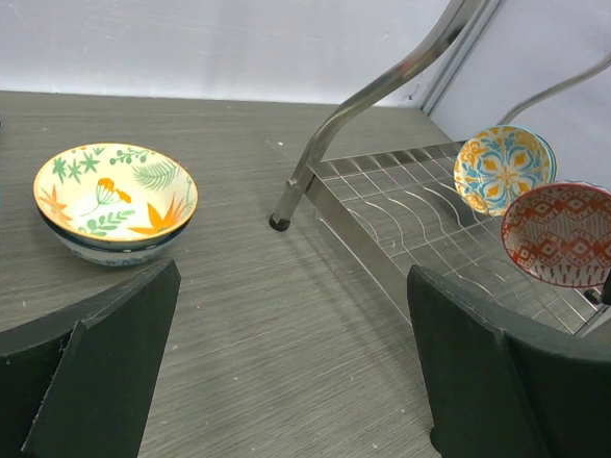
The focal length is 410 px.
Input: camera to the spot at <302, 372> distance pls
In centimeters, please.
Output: around 34.6cm
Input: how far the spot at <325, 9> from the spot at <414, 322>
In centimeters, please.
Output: around 59.2cm
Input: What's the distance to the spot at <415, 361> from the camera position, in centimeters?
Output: around 39.7cm
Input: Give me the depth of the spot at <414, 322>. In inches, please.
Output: around 5.6in
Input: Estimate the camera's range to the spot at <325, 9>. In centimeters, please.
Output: around 60.9cm
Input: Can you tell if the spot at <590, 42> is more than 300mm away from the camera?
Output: yes
